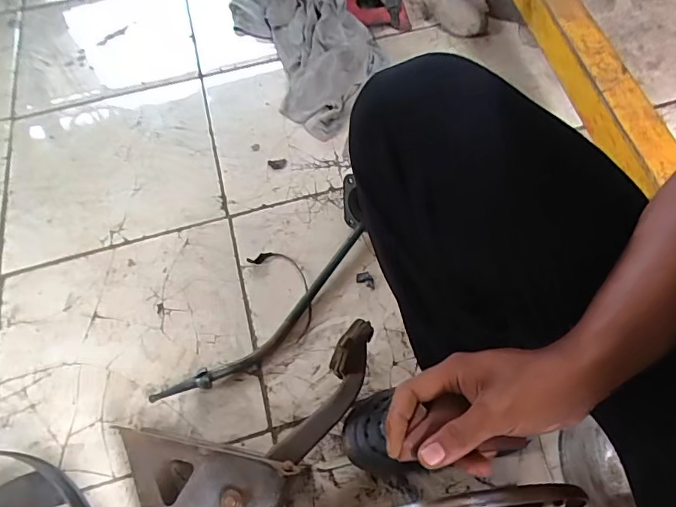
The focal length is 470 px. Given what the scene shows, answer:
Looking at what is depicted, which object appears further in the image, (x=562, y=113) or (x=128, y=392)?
(x=562, y=113)

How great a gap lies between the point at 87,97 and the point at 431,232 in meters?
0.881

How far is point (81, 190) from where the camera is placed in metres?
0.923

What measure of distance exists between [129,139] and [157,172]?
0.338ft

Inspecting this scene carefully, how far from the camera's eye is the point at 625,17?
0.958 meters

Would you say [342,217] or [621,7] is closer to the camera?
[342,217]

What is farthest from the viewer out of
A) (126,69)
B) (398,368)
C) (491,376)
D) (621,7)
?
(126,69)

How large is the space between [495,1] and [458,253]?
31.83 inches

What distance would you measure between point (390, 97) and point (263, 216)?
0.524 m

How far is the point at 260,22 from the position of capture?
3.648ft

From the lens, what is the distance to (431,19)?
1.039m

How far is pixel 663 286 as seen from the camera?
1.003 feet

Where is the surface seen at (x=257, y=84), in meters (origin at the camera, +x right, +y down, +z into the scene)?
(-0.167, -0.356, 1.052)

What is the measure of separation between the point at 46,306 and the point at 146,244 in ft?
0.593

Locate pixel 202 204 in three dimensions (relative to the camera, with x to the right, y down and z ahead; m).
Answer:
(-0.245, -0.086, 0.894)

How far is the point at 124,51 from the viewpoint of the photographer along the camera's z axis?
45.54 inches

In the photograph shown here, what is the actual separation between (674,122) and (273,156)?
2.511ft

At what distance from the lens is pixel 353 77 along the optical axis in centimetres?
97.1

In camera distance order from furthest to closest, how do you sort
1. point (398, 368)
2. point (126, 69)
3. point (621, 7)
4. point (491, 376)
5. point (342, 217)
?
point (126, 69) > point (621, 7) > point (342, 217) > point (398, 368) > point (491, 376)

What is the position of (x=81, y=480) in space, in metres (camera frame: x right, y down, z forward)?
(-0.354, 0.317, 0.662)

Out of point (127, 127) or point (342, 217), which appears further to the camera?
point (127, 127)

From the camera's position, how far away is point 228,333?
0.766 m

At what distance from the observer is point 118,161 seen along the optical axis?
37.16 inches
